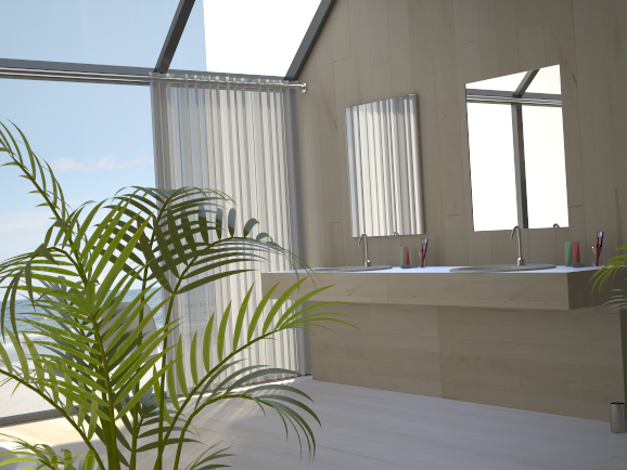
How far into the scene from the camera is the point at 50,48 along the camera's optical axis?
15.9 meters

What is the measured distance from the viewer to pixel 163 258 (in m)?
2.03

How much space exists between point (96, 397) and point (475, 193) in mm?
4177

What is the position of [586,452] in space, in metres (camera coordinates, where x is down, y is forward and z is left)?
(0.95, 4.31, -1.19)

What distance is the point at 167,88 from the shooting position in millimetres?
6111

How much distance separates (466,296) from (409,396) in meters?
1.06

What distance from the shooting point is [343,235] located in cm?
659

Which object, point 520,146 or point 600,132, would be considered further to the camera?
point 520,146

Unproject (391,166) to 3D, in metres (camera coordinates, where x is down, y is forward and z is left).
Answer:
(-0.44, 6.17, -0.49)

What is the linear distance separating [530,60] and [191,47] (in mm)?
12158

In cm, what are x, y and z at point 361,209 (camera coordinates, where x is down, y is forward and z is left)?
(-17, 640, -32)

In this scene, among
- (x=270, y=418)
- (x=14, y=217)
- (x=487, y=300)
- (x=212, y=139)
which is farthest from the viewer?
(x=14, y=217)

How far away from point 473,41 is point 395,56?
0.64 meters

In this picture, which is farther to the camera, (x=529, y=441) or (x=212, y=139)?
(x=212, y=139)

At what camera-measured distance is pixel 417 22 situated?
598cm

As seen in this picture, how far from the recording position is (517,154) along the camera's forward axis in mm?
5443

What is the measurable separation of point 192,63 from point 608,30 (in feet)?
41.1

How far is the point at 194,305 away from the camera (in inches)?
245

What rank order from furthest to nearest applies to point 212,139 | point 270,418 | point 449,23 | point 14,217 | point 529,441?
1. point 14,217
2. point 212,139
3. point 449,23
4. point 270,418
5. point 529,441

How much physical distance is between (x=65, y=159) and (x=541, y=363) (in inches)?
480

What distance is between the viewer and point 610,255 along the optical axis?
502 cm

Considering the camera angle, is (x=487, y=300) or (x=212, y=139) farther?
(x=212, y=139)

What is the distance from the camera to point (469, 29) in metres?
5.66
